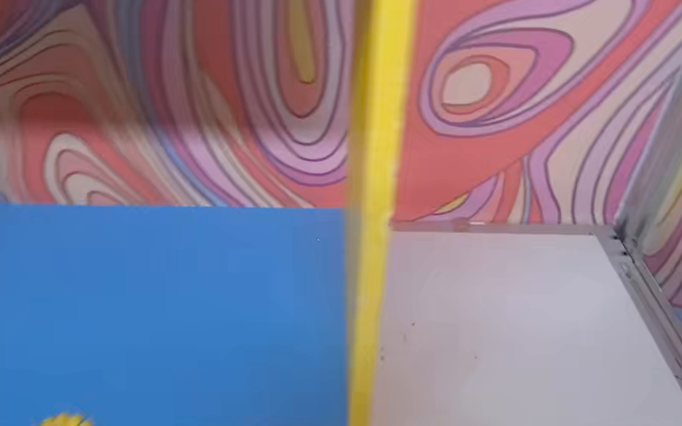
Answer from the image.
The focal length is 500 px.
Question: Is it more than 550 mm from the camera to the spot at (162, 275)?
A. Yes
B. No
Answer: B

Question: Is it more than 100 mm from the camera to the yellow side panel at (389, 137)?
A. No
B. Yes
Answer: B

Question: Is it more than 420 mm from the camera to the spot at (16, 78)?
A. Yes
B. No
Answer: A

